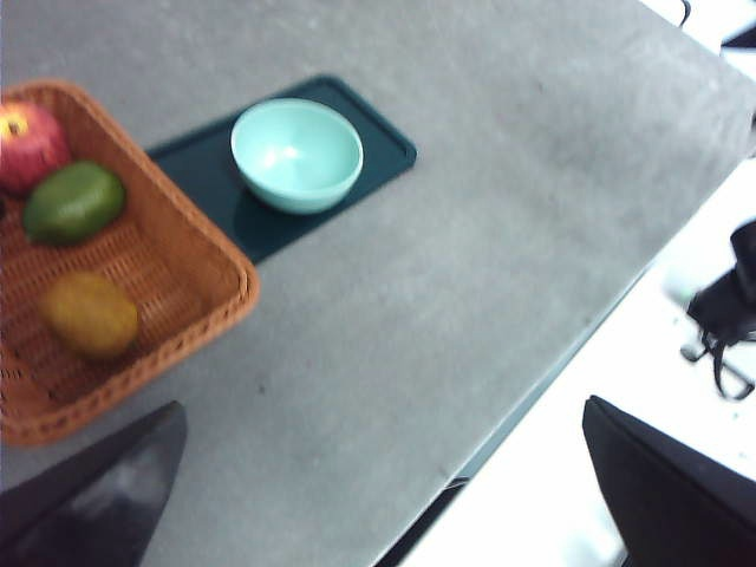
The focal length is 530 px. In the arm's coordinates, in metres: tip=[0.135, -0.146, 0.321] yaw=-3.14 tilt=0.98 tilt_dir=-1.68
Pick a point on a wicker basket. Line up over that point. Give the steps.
Wicker basket: at (190, 280)
Spot straight below the gripper: below the image
Gap right in the image ≈ -0.121 m
Gap up in the image ≈ 0.213 m
Image right, in the arm's axes = (cos(yaw), sin(yaw)) = (cos(-3.14), sin(-3.14)) = (-1.000, -0.002)
Image up, in the arm's axes = (-sin(yaw), cos(yaw)) = (0.002, -1.000)
Move = gap right * image right + gap up * image up = -0.121 * (-1.000, -0.002) + 0.213 * (0.002, -1.000) = (0.121, -0.213) m
Target = tip + move = (0.135, -0.146) + (0.121, -0.213) = (0.256, -0.359) m
Distance to move = sqrt(0.121^2 + (-0.213)^2) = 0.245 m
Lined up before the move (within 0.02 m)? 0.245 >= 0.02, so no
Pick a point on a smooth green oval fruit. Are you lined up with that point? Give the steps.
Smooth green oval fruit: at (77, 200)
Spot straight below the gripper: below the image
Gap right in the image ≈ -0.206 m
Gap up in the image ≈ 0.247 m
Image right, in the arm's axes = (cos(yaw), sin(yaw)) = (cos(-3.14), sin(-3.14)) = (-1.000, -0.002)
Image up, in the arm's axes = (-sin(yaw), cos(yaw)) = (0.002, -1.000)
Move = gap right * image right + gap up * image up = -0.206 * (-1.000, -0.002) + 0.247 * (0.002, -1.000) = (0.206, -0.247) m
Target = tip + move = (0.135, -0.146) + (0.206, -0.247) = (0.341, -0.393) m
Distance to move = sqrt(0.206^2 + (-0.247)^2) = 0.322 m
Lined up (within 0.02 m)? 0.322 >= 0.02, so no
